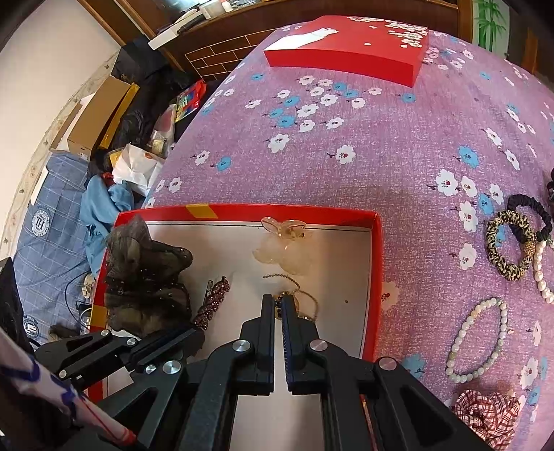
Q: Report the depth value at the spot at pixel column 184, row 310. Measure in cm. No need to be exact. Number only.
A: 15
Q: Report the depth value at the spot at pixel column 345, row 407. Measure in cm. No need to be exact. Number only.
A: 5
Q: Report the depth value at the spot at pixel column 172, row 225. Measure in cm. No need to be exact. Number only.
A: 21
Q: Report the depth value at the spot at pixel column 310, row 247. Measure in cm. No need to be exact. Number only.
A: 16
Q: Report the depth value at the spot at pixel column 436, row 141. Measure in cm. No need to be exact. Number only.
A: 17
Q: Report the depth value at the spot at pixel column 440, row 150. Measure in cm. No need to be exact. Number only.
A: 16
